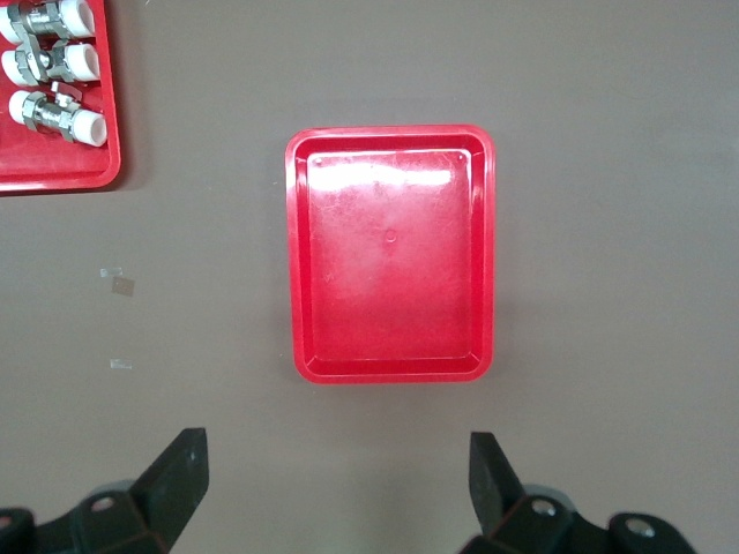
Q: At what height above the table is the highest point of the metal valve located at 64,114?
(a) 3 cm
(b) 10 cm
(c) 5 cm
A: (c)
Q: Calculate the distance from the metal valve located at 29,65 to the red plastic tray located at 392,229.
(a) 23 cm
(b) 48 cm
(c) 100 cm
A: (b)
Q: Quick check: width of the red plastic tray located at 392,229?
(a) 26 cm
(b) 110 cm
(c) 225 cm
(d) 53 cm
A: (a)
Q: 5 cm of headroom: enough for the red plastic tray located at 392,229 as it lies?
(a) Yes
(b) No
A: (a)
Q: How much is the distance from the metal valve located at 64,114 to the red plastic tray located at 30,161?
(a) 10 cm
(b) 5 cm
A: (a)
